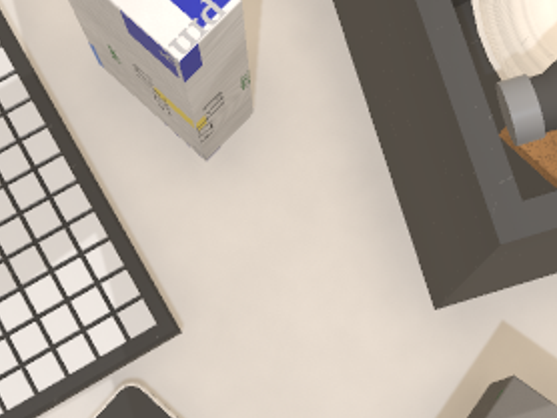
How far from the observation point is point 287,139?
2.328 feet

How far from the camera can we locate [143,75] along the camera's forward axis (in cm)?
62.7

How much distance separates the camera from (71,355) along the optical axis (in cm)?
66.9

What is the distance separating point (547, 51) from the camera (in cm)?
59.2

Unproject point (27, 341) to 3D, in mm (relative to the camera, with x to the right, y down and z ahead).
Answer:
(-138, 72, 671)

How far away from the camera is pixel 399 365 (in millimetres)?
683

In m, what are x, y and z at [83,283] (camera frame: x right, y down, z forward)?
(-0.109, 0.041, 0.677)

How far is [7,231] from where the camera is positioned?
0.683 metres

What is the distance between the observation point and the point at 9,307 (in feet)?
2.213

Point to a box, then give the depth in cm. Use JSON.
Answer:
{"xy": [153, 17], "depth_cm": 53.1}

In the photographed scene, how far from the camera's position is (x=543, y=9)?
1.939 ft
